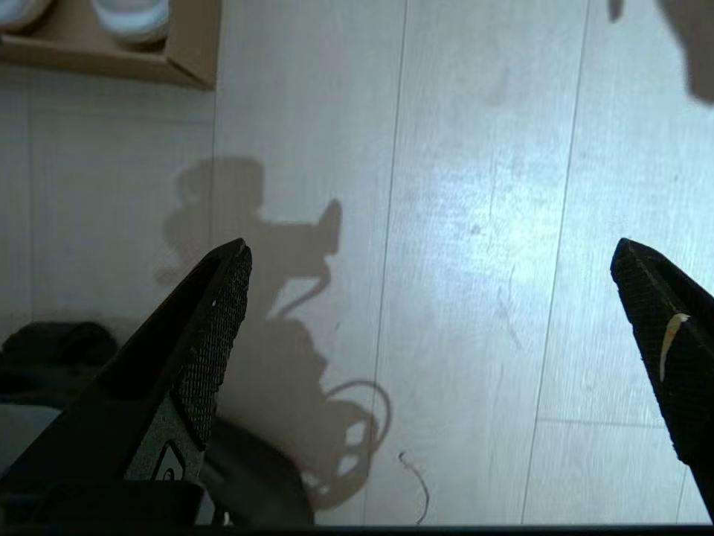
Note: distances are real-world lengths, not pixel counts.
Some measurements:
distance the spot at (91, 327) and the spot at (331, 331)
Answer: Around 27.1 centimeters
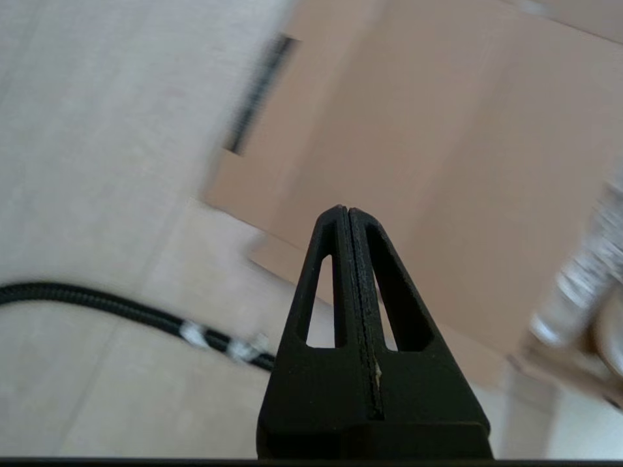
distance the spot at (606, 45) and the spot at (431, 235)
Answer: Around 24.8 centimeters
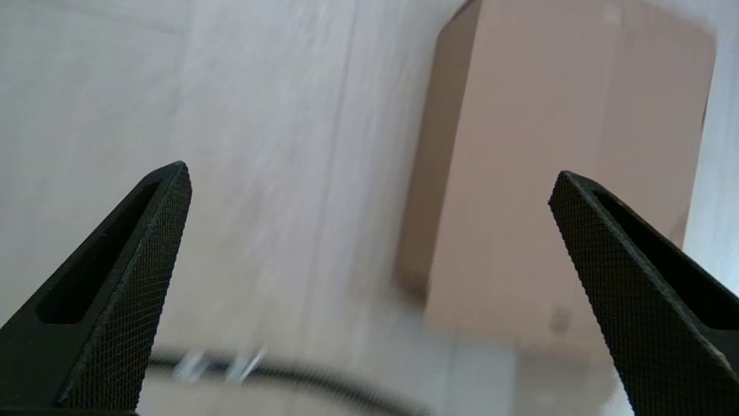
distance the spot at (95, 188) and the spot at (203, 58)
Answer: Around 20.8 centimeters
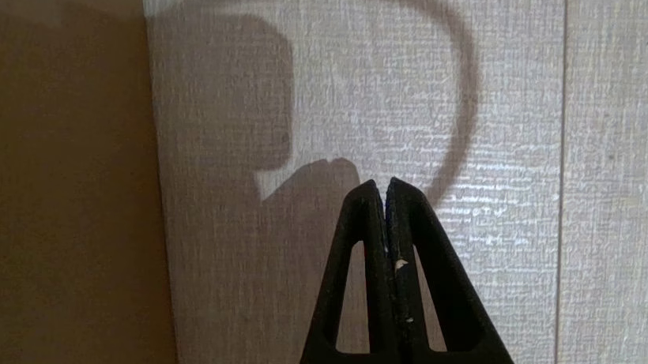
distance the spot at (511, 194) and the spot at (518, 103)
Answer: Around 3.4 centimeters
